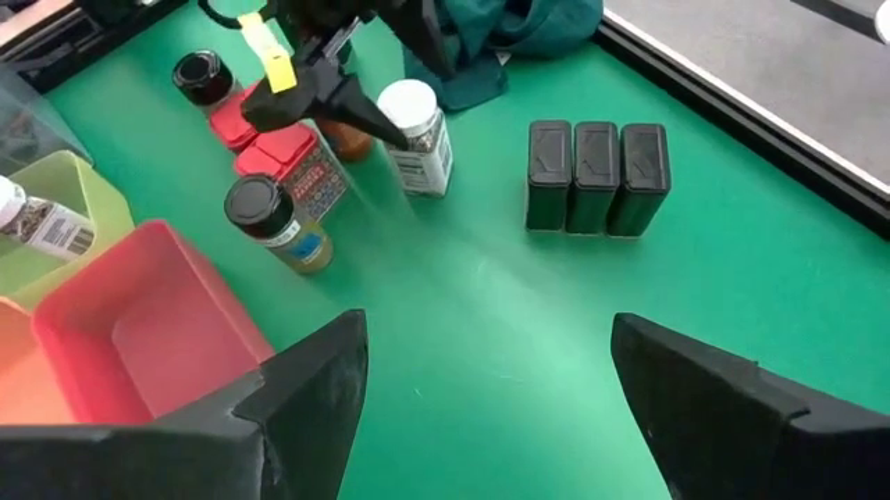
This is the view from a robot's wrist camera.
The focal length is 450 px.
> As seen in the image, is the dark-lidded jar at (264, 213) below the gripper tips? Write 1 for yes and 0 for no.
0
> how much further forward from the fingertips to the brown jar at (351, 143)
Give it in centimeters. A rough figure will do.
34
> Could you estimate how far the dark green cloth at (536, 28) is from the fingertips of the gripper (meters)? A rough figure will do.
0.40
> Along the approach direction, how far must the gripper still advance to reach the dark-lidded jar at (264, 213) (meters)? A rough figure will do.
0.21
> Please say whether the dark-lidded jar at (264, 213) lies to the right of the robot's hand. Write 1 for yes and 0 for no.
0
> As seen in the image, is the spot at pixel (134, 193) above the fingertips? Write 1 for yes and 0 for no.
1
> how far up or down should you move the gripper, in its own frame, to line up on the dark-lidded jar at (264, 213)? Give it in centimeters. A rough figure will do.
down: 3
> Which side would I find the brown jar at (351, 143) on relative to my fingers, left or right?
left
